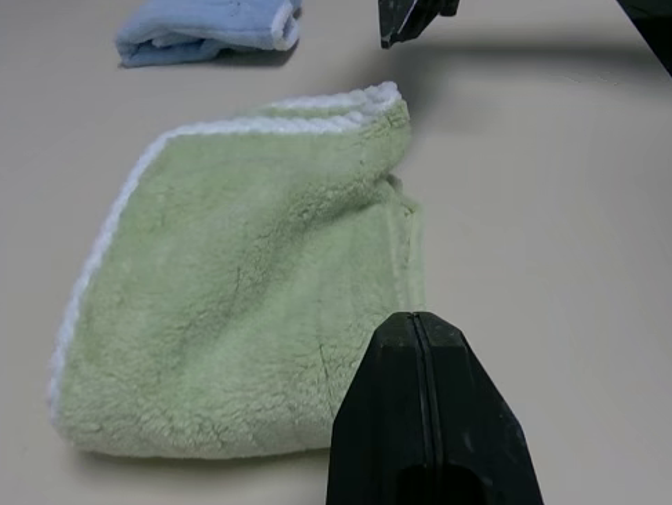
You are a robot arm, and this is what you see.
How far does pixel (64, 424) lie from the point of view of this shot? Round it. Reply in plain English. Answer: Seen from the camera, pixel (64, 424) lies at a depth of 19 centimeters.
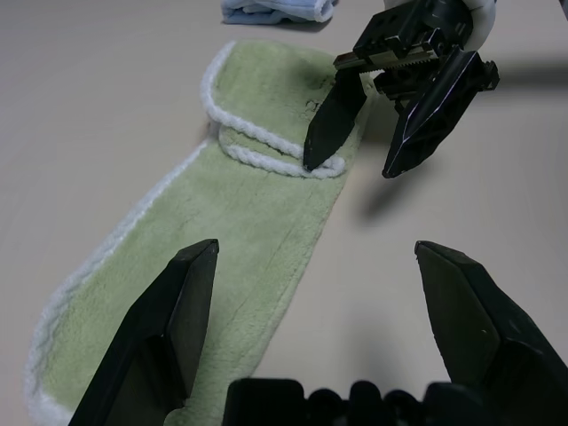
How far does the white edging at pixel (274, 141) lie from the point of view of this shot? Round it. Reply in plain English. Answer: Seen from the camera, the white edging at pixel (274, 141) lies at a depth of 28 centimeters.
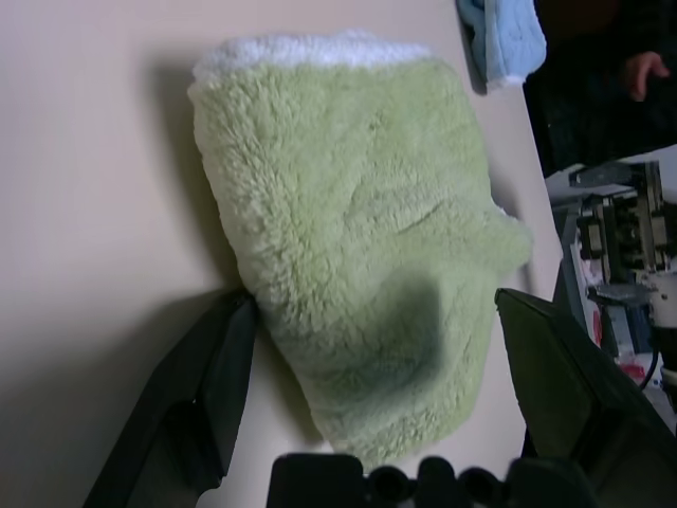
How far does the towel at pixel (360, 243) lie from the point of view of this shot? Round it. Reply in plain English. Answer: Seen from the camera, the towel at pixel (360, 243) lies at a depth of 13 centimeters.
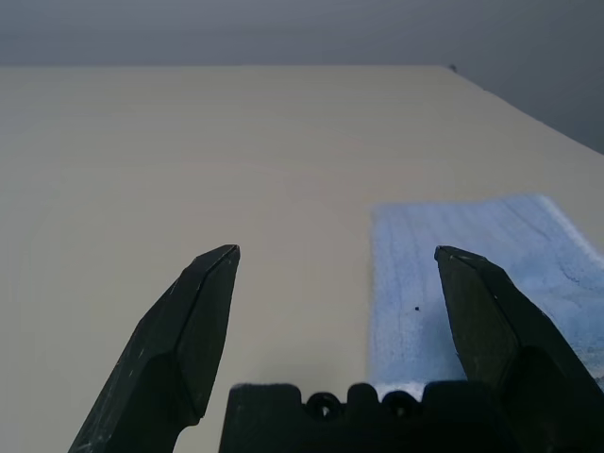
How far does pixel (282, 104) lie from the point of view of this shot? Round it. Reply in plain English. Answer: Seen from the camera, pixel (282, 104) lies at a depth of 64 centimeters.
